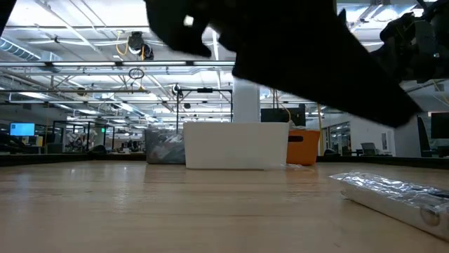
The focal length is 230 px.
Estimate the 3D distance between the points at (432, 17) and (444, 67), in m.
0.104
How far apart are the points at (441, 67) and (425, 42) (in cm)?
9.3
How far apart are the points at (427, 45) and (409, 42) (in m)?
0.033
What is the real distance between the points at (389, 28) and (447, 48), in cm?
9.1
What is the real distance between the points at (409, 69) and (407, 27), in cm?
7.0
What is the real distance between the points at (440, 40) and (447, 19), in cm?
3.4
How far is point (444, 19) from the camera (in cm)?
38.3
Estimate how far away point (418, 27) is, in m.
0.320
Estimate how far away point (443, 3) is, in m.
0.387
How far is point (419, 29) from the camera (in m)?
0.318
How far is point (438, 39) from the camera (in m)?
0.404
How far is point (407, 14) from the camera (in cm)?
38.0
